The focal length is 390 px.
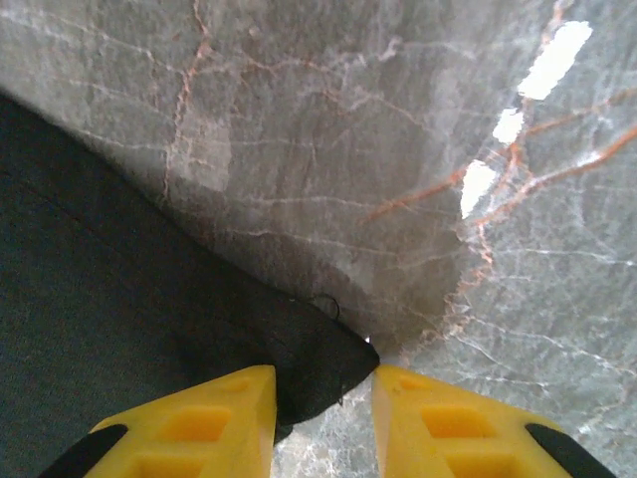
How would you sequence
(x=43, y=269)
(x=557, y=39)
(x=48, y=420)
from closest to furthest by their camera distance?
(x=557, y=39) < (x=43, y=269) < (x=48, y=420)

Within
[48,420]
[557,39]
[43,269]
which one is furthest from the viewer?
[48,420]

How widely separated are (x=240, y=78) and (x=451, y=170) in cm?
4.1

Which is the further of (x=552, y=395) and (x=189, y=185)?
(x=552, y=395)

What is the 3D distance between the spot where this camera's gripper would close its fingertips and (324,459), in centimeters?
4.5

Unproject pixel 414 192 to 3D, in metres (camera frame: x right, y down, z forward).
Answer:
(0.018, -0.008, 0.075)

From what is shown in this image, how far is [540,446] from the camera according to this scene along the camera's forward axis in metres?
0.057

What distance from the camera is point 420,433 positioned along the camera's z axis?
0.061 meters

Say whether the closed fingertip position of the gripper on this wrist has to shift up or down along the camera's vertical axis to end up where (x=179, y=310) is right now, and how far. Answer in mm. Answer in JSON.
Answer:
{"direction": "up", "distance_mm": 18}

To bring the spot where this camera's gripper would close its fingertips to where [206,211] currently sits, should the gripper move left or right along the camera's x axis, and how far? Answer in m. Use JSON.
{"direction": "left", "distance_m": 0.024}

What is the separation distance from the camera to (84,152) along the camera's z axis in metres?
0.074

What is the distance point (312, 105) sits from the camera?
68 millimetres

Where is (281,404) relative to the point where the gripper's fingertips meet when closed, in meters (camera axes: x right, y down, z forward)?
(-0.011, 0.007, 0.004)

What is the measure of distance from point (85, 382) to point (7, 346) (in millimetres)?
20

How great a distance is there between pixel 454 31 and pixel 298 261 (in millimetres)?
52

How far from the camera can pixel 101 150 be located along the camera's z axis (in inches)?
2.94

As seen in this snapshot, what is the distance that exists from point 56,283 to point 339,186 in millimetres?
66

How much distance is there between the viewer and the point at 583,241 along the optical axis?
0.255ft

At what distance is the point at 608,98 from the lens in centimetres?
6.4

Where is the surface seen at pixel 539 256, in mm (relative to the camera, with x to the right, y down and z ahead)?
(45, 4, 80)

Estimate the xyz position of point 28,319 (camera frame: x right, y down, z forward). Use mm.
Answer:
(-68, 19, 89)

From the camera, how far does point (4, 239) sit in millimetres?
80

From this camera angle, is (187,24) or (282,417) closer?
(187,24)

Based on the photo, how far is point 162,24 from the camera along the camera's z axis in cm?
6.3

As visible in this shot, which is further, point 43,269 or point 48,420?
point 48,420

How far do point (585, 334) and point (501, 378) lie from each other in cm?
2.3

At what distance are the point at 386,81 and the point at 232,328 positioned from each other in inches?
2.40
